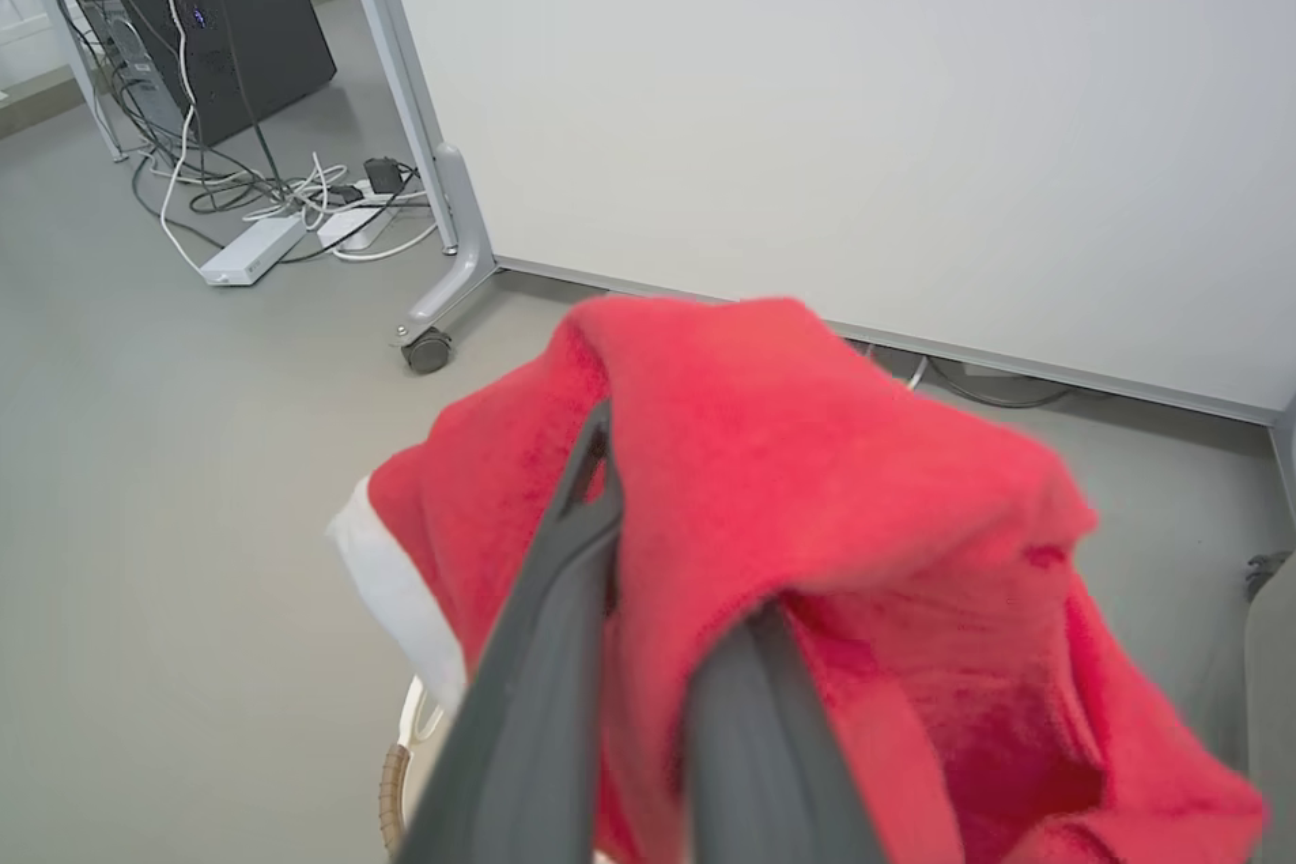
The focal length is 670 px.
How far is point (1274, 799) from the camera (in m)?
0.32
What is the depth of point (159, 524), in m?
0.76
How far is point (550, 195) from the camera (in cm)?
85.1
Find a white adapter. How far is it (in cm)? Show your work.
Pixel: (238, 264)
Edges: (212, 285), (300, 218)
Size in the image = sqrt((300 - 212)^2 + (285 - 218)^2) = 111 px
Physical size ≈ 19.4 cm
Distance = focal length * physical size / size in the image = 670 * 19.4 / 111 = 117.1 cm
